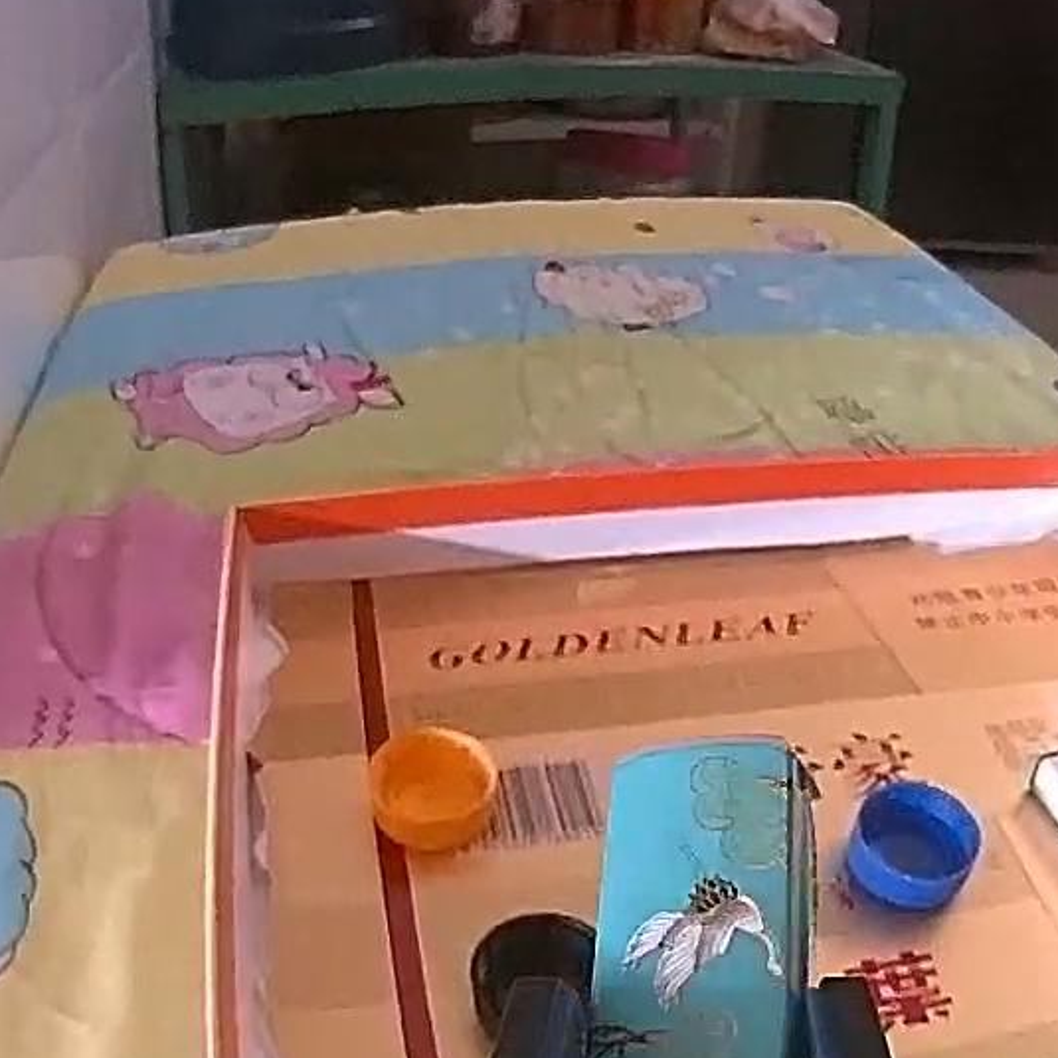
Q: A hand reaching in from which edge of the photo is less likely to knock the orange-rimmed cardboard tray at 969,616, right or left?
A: Left.
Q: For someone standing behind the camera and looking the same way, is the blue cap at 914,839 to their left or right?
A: Right.
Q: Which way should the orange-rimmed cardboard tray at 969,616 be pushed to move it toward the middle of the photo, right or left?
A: Left.
